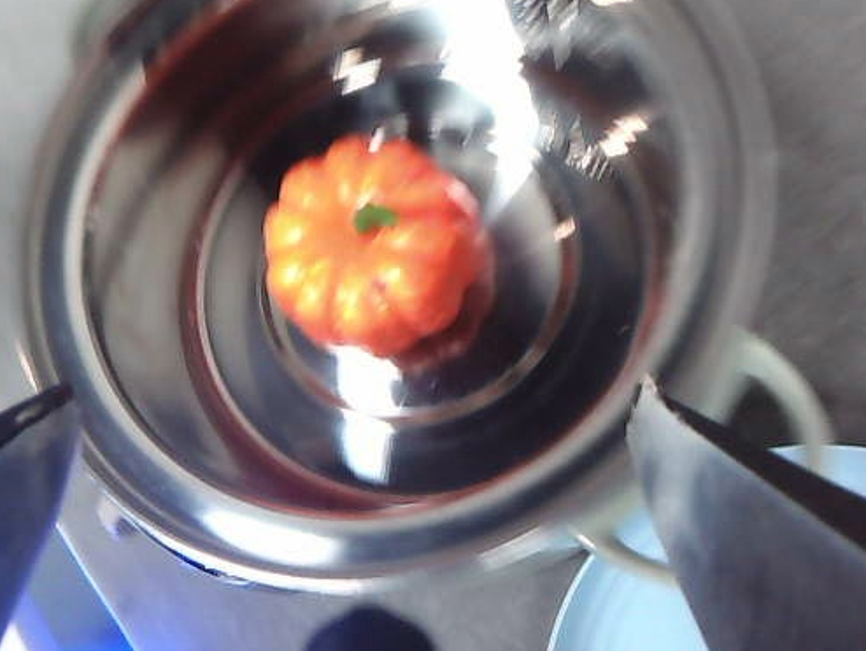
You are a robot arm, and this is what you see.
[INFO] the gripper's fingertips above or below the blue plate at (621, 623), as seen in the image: above
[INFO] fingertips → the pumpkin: 13.9 centimetres
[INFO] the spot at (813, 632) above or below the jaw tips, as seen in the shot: below
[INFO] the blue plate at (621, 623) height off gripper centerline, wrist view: 16.6 centimetres down
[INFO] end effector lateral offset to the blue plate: 9.9 centimetres to the right
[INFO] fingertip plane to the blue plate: 11.2 centimetres
